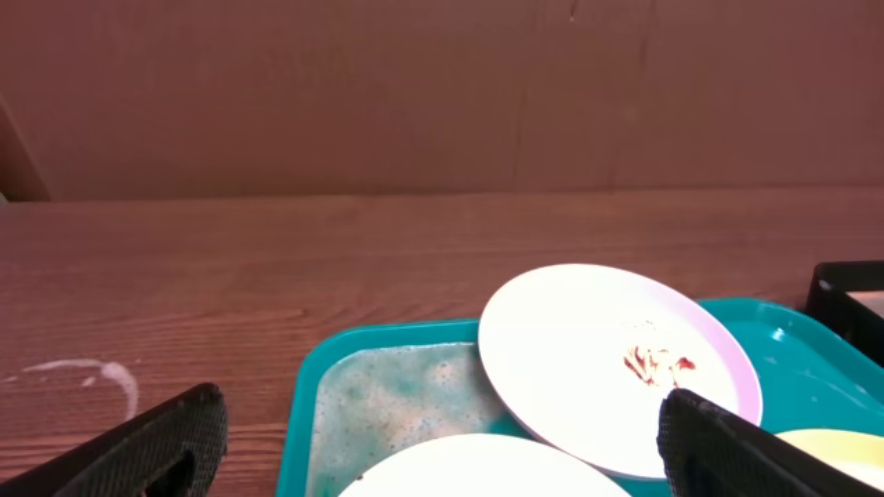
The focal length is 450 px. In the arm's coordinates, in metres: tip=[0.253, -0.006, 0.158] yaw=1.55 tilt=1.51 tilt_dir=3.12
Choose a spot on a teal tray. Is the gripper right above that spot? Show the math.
Teal tray: pixel (821, 378)
Going straight down, the gripper lands: below the picture
Error right in the picture: about 0.284 m
Error up in the picture: about 0.174 m
Picture right, in the arm's axes = (cos(yaw), sin(yaw)) = (cos(1.55), sin(1.55)) = (0.021, 1.000)
Picture up, in the arm's axes = (-sin(yaw), cos(yaw)) = (-1.000, 0.021)
Move = error right * picture right + error up * picture up = 0.284 * (0.021, 1.000) + 0.174 * (-1.000, 0.021) = (-0.168, 0.288) m
Goal = tip + move = (0.253, -0.006) + (-0.168, 0.288) = (0.085, 0.282) m
Length of the move = sqrt((-0.168)^2 + 0.288^2) = 0.333 m
Lined up (within 0.02 m)? 0.333 >= 0.02, so no
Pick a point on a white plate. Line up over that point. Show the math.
White plate: pixel (477, 464)
Going straight down, the gripper lands: below the picture
Error right in the picture: about 0.020 m
Error up in the picture: about 0.066 m
Picture right, in the arm's axes = (cos(yaw), sin(yaw)) = (cos(1.55), sin(1.55)) = (0.021, 1.000)
Picture up, in the arm's axes = (-sin(yaw), cos(yaw)) = (-1.000, 0.021)
Move = error right * picture right + error up * picture up = 0.020 * (0.021, 1.000) + 0.066 * (-1.000, 0.021) = (-0.066, 0.021) m
Goal = tip + move = (0.253, -0.006) + (-0.066, 0.021) = (0.187, 0.015) m
Length of the move = sqrt((-0.066)^2 + 0.021^2) = 0.069 m
Lined up already (within 0.02 m)? 0.069 >= 0.02, so no
